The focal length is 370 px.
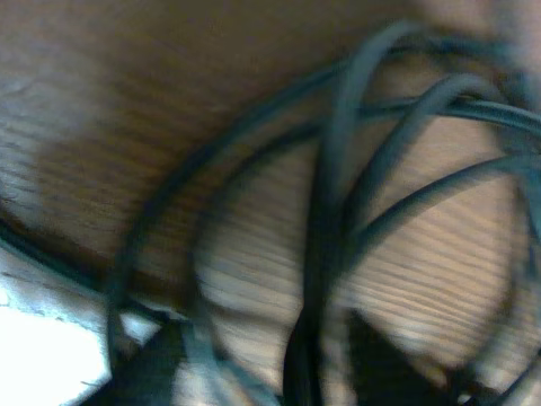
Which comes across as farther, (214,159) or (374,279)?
(374,279)

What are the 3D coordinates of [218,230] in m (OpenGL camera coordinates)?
(-0.015, -0.008, -0.102)

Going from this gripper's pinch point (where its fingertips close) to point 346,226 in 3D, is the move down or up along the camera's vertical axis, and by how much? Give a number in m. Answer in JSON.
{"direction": "up", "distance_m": 0.027}

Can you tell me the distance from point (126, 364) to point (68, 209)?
41 millimetres

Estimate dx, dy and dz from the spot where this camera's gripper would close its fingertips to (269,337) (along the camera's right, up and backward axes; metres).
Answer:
(0.003, -0.010, -0.024)

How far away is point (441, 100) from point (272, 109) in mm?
54

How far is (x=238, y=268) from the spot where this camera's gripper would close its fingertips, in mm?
20

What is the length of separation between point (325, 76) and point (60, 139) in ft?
0.22

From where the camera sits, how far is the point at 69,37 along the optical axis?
0.08 metres

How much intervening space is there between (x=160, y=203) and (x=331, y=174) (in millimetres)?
48

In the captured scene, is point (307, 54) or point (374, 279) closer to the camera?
point (307, 54)

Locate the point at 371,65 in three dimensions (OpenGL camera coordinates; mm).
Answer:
(28, 38, -103)

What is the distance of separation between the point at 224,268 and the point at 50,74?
65mm

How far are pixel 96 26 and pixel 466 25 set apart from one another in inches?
4.11

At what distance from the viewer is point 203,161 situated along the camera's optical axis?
95 mm

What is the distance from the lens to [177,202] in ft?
0.31

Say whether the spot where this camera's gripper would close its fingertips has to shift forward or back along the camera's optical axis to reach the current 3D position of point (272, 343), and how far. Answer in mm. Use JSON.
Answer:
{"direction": "forward", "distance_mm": 25}

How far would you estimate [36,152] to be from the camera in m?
0.08

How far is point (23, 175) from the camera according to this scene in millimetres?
81

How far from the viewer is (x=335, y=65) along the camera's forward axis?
0.10 m

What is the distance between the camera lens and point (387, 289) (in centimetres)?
13.1

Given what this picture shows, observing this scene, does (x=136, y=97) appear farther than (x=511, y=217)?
No

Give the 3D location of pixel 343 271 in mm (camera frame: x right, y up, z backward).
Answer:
(23, -22, -117)

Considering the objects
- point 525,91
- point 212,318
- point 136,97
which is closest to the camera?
point 136,97

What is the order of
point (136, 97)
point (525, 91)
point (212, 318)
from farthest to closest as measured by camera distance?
point (525, 91) > point (212, 318) > point (136, 97)

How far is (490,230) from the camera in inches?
5.54

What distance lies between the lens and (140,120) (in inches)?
3.40
